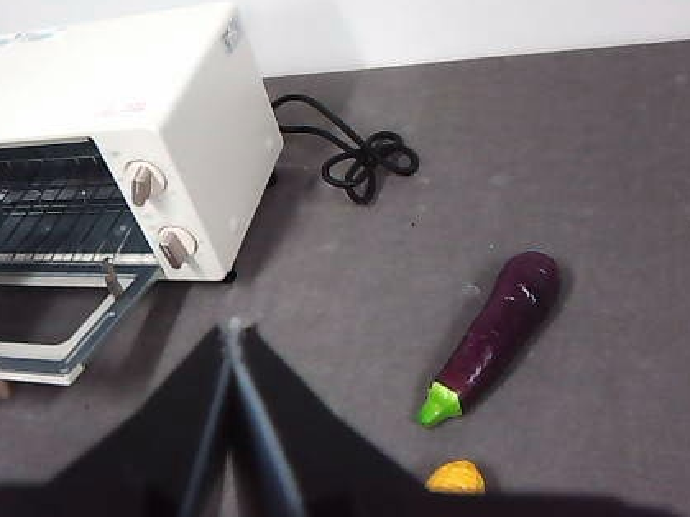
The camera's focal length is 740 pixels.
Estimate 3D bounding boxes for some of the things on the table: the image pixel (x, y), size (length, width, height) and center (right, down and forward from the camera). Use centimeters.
purple eggplant: [526, 288], [15.5, 3.5, 4.1], [10.6, 6.2, 57.0] cm

